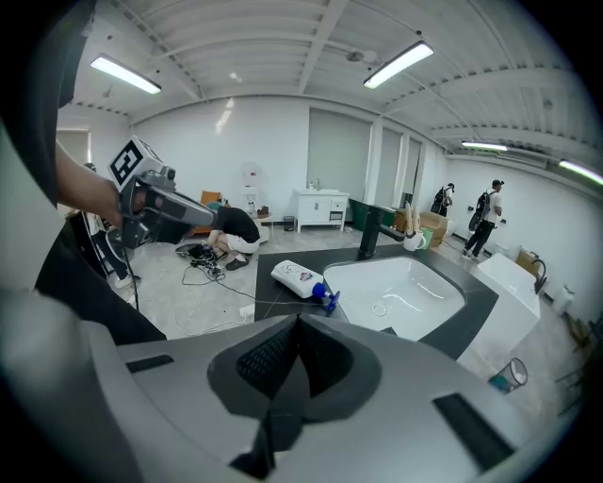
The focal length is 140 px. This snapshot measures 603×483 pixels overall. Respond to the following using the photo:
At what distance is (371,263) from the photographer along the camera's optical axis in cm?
47.6

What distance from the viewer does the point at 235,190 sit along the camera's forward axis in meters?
2.683

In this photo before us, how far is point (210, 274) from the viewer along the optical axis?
1.417 metres

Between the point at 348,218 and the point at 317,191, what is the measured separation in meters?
1.019

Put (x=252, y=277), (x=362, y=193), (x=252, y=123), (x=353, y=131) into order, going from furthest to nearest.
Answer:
(x=362, y=193), (x=353, y=131), (x=252, y=123), (x=252, y=277)

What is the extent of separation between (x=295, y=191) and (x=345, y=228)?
134.5 centimetres

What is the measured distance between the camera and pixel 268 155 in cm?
251.5

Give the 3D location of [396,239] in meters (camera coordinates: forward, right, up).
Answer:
(0.382, 0.284, 0.010)

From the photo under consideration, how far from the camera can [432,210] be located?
3.166 meters

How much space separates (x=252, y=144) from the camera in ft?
7.762

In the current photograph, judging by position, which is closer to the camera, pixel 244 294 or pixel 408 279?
pixel 408 279

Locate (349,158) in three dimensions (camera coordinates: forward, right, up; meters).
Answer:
(2.877, 1.075, 1.899)

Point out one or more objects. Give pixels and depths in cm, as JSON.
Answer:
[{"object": "fallen bottle", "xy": [297, 276], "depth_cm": 31.8}]

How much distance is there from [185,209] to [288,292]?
263mm

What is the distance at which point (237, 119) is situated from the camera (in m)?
2.090

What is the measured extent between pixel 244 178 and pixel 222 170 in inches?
21.46

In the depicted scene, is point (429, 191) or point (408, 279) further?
point (429, 191)

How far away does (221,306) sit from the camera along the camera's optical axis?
1076 millimetres
